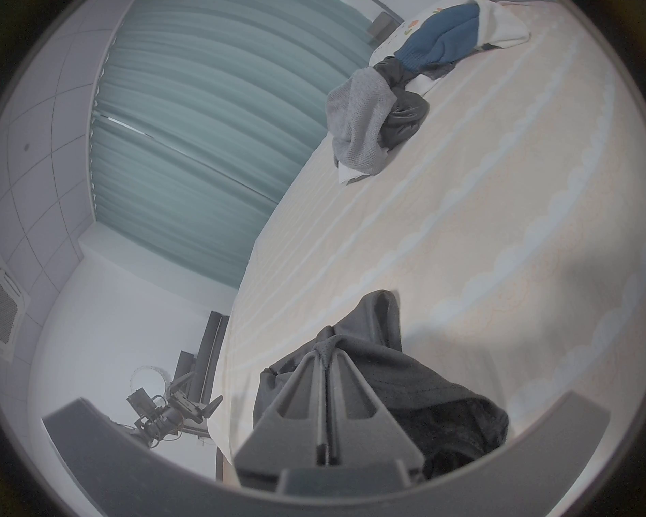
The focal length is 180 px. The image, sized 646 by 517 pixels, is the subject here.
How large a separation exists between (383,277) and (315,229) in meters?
0.242

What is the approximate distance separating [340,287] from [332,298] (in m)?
0.020

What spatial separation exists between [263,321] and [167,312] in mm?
2454

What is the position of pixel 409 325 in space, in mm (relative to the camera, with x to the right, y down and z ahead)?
(70, 54, 128)

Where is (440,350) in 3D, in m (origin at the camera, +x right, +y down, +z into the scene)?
(0.081, 0.063, 0.099)

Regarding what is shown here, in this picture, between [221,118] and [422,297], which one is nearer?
[422,297]

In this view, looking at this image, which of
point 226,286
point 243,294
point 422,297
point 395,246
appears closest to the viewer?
point 422,297

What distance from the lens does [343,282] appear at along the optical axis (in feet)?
0.740

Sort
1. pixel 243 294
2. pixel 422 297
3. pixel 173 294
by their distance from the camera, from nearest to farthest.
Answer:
pixel 422 297
pixel 243 294
pixel 173 294

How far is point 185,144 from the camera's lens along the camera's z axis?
1.107 meters

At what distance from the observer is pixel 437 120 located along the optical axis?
183mm

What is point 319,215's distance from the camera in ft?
1.339

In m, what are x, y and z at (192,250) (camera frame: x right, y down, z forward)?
(-1.663, -0.104, 1.929)

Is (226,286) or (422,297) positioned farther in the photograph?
(226,286)

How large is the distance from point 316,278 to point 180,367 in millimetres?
2413

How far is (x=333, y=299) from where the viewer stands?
0.742ft

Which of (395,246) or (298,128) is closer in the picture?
(395,246)

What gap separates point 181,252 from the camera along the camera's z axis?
6.364 ft

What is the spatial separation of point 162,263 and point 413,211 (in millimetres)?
2918

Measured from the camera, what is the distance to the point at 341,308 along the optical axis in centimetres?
20.6

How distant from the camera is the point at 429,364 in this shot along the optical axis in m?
0.100

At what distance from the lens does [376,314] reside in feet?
0.453

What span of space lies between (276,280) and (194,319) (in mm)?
2390
